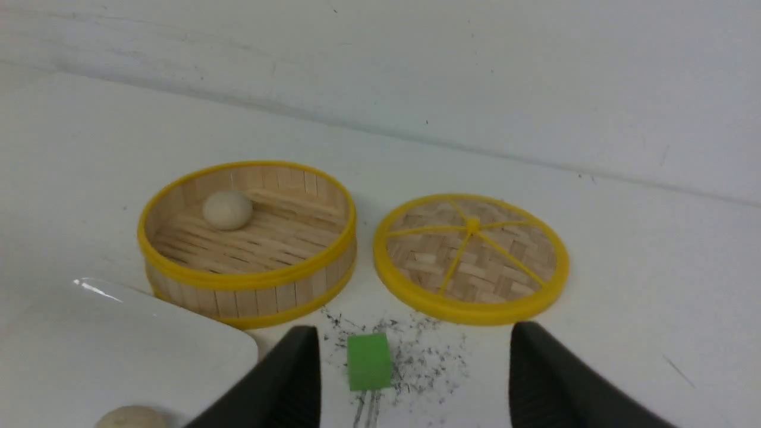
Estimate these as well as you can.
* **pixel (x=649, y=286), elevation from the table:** 0mm
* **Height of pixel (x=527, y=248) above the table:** 27mm
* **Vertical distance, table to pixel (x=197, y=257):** 26mm
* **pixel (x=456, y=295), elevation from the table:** 19mm
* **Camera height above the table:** 398mm
